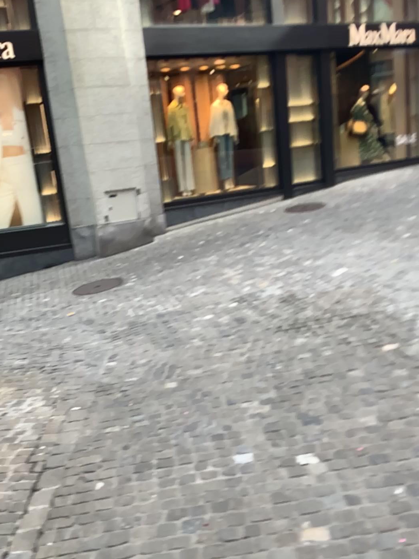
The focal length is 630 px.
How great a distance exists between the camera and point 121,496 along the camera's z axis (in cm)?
301

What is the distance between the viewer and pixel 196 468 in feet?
10.3

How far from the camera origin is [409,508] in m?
2.48

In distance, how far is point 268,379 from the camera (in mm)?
4119

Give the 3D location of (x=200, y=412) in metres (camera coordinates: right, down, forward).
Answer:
(-0.06, 0.81, 3.82)

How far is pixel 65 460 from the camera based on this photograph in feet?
11.5

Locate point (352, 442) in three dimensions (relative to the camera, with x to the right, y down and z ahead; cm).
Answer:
(71, 80, 309)

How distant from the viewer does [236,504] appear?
2741 millimetres

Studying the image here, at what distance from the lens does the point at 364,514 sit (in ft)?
8.18

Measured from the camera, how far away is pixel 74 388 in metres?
4.65

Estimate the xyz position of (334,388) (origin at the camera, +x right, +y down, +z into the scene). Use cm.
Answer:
(75, 66, 378)

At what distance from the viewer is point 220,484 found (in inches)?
116
